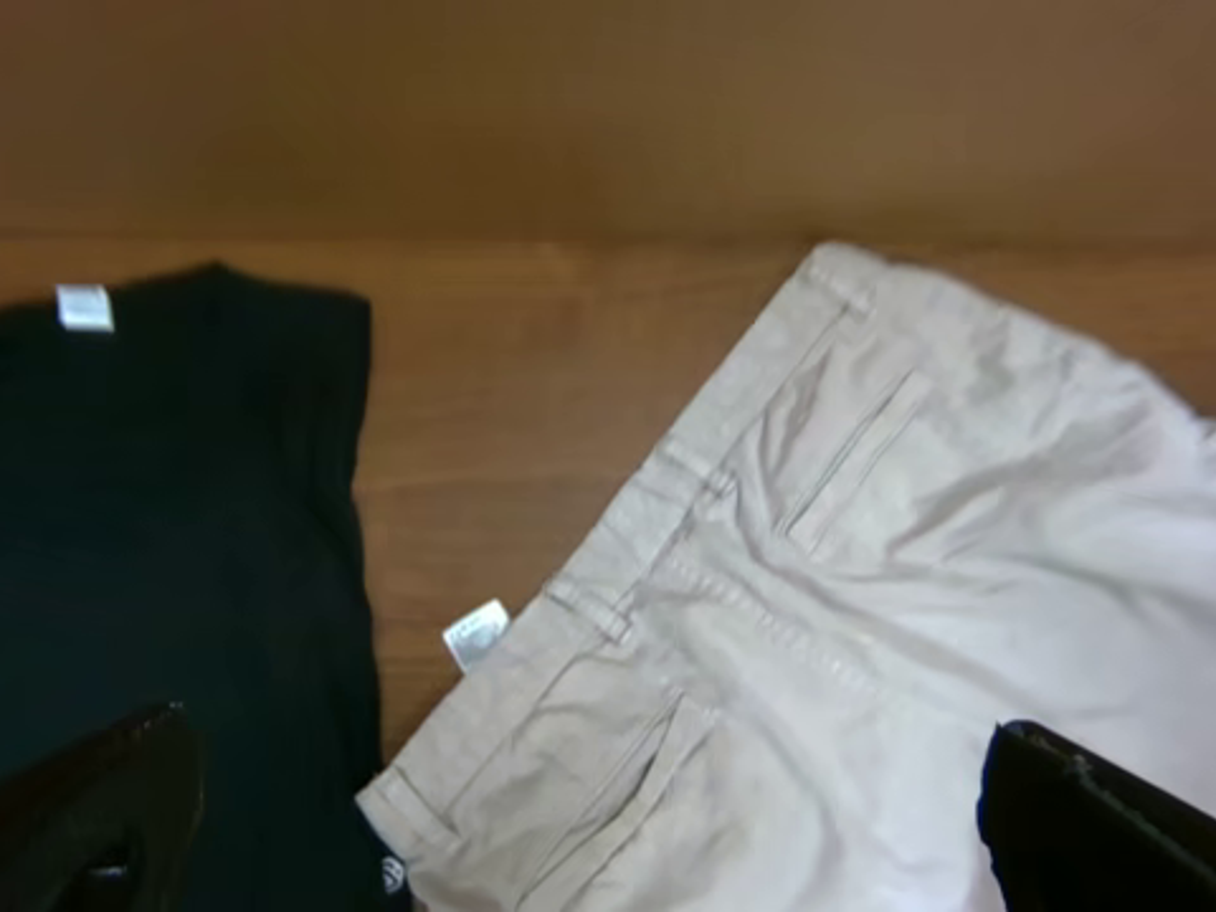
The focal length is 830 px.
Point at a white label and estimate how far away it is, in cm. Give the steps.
Position in the image: (472, 634)
Edges: (453, 654), (502, 606)
Size in pixels = sqrt((502 - 453)^2 + (654 - 606)^2) = 69 px
True size ≈ 3.8 cm
Distance from the camera = focal length * true size / size in pixels = 830 * 3.8 / 69 = 45.7 cm
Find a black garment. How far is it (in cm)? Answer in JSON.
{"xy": [112, 573], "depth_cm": 45.2}
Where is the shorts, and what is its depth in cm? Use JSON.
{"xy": [938, 540], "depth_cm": 48.1}
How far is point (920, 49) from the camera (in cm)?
36.5
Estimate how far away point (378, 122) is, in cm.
42.6
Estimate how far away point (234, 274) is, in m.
0.532
